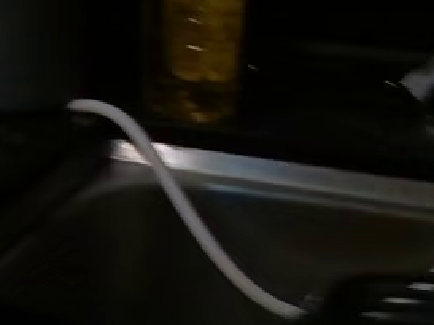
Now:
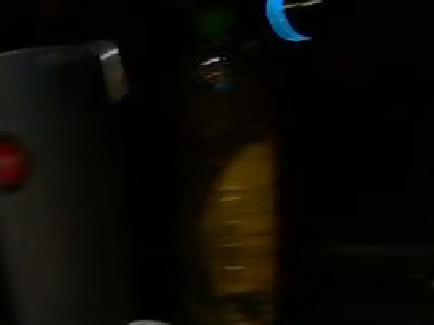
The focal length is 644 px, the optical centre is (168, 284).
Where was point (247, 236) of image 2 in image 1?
[211, 14]
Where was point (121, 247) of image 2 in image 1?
[72, 11]
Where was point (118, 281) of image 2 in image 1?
[66, 50]
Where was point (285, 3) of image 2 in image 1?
out of view
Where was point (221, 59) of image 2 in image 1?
out of view
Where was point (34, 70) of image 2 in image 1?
out of view
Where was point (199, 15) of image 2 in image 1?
out of view
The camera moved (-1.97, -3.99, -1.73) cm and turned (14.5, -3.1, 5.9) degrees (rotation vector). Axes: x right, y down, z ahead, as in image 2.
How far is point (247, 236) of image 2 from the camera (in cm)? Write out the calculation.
Same point in image 1: (211, 14)
Lens distortion: small
With the camera's turn undone = (211, 14) rotated by (-14.5, 3.1, -5.9) degrees = (224, 185)
Shift in y = 185 - 236 = -51 px
Pixels from centre = 185 - 284 = -99 px
Depth = (focal length × move down - pixels from centre × move ahead) / shift = (644 × (-3.99) - (-99) × (-1.73)) / (-51) = (-2569.56 - 171.27) / (-51) = -2740.83 / (-51) = 53.7 cm
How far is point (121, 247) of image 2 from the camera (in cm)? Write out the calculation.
Same point in image 1: (72, 11)
Lens distortion: small
With the camera's turn undone = (72, 11) rotated by (-14.5, 3.1, -5.9) degrees = (95, 198)
Shift in y = 198 - 247 = -49 px
Pixels from centre = 198 - 284 = -86 px
Depth = (focal length × move down - pixels from centre × move ahead) / shift = (644 × (-3.99) - (-86) × (-1.73)) / (-49) = (-2569.56 - 148.78) / (-49) = -2718.34 / (-49) = 55.5 cm
